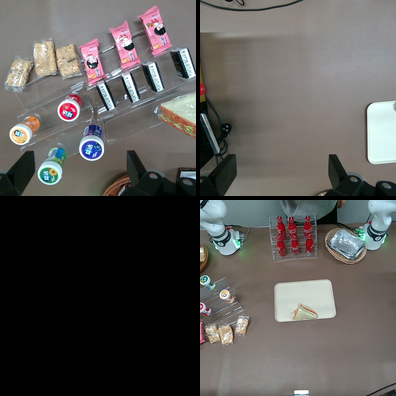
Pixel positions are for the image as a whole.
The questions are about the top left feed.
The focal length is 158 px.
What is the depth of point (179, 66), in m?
0.400
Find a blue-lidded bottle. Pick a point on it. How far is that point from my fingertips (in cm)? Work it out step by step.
Where the fingertips would meet: pixel (82, 152), depth ≈ 15.5 cm
Blue-lidded bottle: pixel (92, 146), depth ≈ 34.0 cm
Ahead = object depth − fingertip depth = 34.0 − 15.5 = 18.5 cm
Right of the fingertips ≈ 1.0 cm
Down from the fingertips ≈ 5.2 cm
Distance = √(ahead² + right² + down²) = √(18.5² + 1.0² + 5.2²) = 19.2 cm
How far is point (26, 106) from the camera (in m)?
0.572
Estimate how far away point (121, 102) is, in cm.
54.9
